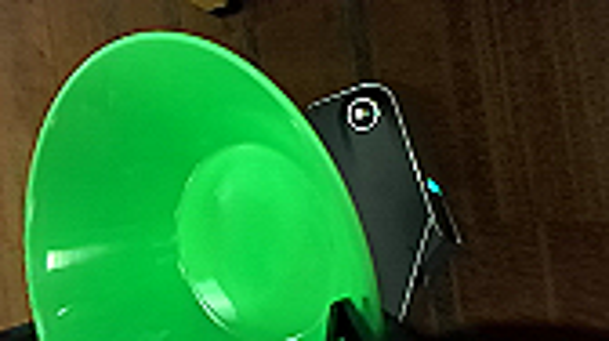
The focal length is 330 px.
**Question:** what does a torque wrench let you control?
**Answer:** How tightly a fastener is turned

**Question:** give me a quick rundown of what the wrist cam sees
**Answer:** A bright green bowl fills much of the left side, tilted so its inside faces the camera. Partly behind it is a dark grey, angular object with pale edges and a ringed circle near its top. Both are over a dark brown, wood-look surface, and a bit of something yellowish is cut off at the top edge.

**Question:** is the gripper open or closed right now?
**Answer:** I can't tell, since only small dark bits that may be the gripper show at the bottom edge.

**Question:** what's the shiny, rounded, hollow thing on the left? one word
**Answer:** Bowl

**Question:** How far is the large bright green bowl at (186,197) from me, looking through this camera?
**Answer:** 18.5 centimetres

**Question:** Which is the more distant of the point at (128,121) and the point at (313,96)?
**Answer:** the point at (313,96)

